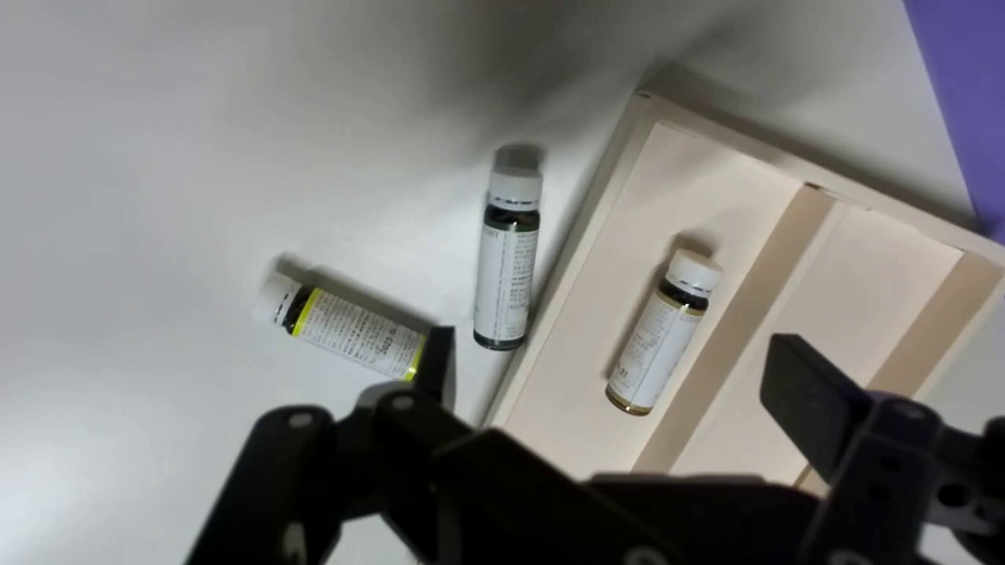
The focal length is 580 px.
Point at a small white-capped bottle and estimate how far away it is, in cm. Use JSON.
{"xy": [659, 342], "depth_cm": 25.5}
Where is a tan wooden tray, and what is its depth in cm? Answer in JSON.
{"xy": [580, 439], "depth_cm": 30.1}
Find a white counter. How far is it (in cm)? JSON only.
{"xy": [195, 173], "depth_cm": 24.4}
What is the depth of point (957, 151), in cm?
24.8
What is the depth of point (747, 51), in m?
0.232
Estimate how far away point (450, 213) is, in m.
0.253
